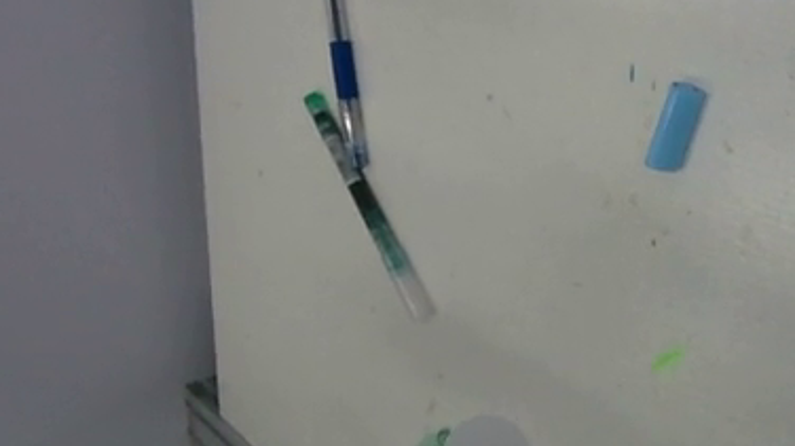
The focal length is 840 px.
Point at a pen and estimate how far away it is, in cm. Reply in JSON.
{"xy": [409, 286], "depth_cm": 44.4}
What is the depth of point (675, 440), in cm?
33.9
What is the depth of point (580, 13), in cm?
31.5
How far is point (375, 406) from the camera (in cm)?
50.4
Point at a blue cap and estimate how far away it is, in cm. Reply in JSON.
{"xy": [686, 100], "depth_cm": 28.5}
